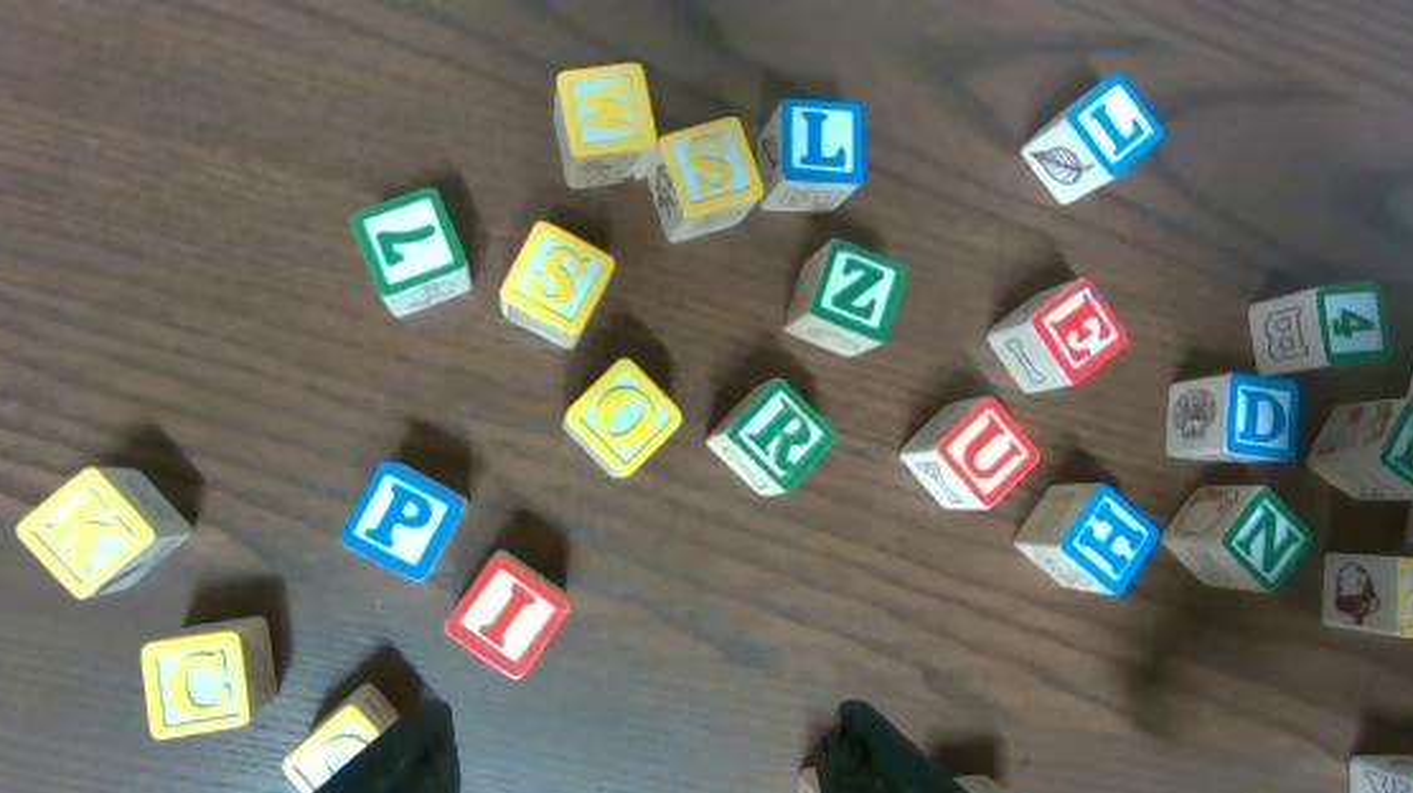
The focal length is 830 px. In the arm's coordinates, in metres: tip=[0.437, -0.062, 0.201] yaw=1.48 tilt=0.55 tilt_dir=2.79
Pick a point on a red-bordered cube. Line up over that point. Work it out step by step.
Red-bordered cube: pixel (512, 611)
Going straight down, the gripper lands at: (546, 603)
Gap right in the image ≈ -0.011 m
Gap up in the image ≈ -0.002 m
Image right, in the arm's axes = (cos(yaw), sin(yaw)) = (cos(1.48), sin(1.48)) = (0.091, 0.996)
Image up, in the arm's axes = (-sin(yaw), cos(yaw)) = (-0.996, 0.091)
Move = gap right × image right + gap up × image up = -0.011 × (0.091, 0.996) + (-0.002) × (-0.996, 0.091) = (0.001, -0.011) m
Goal = tip + move = (0.437, -0.062) + (0.001, -0.011) = (0.438, -0.073) m
Length of the move = √(0.001² + (-0.011)²) = 0.011 m
Lined up before moving (within 0.02 m)? 0.011 < 0.02, so yes
